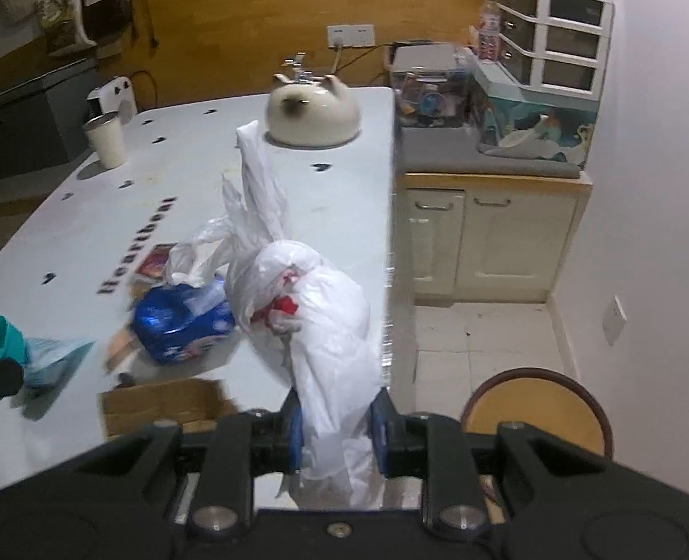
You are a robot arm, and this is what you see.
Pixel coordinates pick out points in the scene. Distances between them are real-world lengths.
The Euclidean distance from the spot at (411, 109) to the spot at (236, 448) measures 127.5 centimeters.
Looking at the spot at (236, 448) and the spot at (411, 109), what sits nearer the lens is the spot at (236, 448).
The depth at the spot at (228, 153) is 74.0 centimeters.
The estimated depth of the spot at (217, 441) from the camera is 8.0 centimeters.
